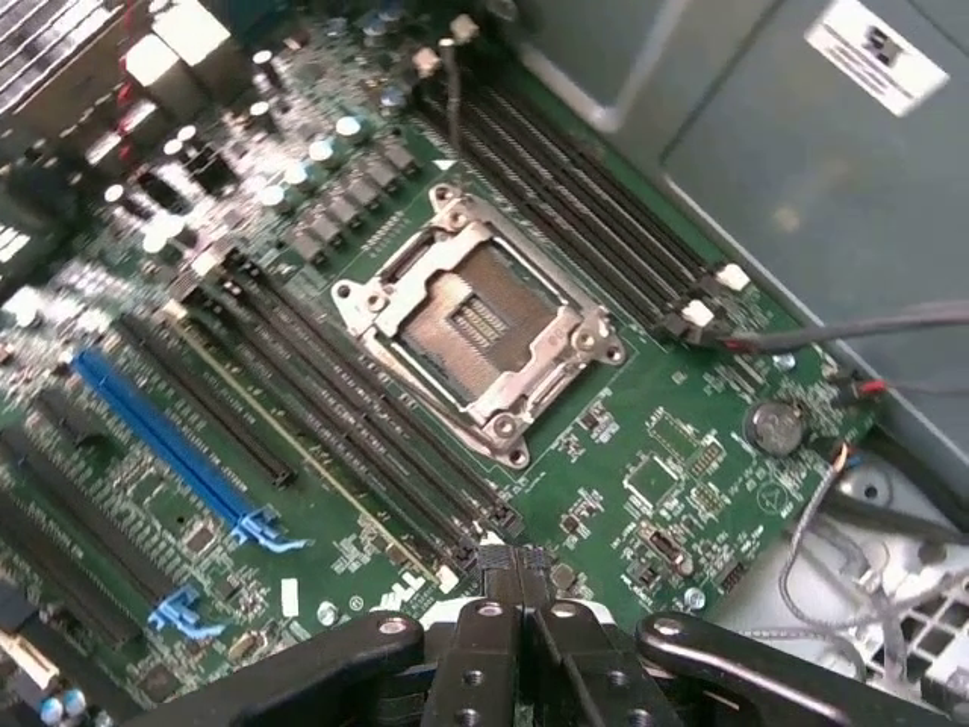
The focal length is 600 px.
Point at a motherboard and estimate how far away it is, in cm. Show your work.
Location: (374, 329)
Endpoints: (126, 696), (629, 169)
Size in the image = sqrt((629 - 126)**2 + (696 - 169)**2) = 729 px
Real size ~ 28.5 cm
Depth = focal length * real size / size in the image = 600 * 28.5 / 729 = 23.5 cm
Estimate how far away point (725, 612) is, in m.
0.241
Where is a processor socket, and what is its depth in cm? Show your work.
Location: (470, 317)
Endpoints: (398, 250), (556, 396)
Size in the image = sqrt((556 - 398)**2 + (396 - 250)**2) = 215 px
Real size ~ 8.4 cm
Depth = focal length * real size / size in the image = 600 * 8.4 / 215 = 23.4 cm
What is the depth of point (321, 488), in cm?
23.1
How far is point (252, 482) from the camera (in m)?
0.231
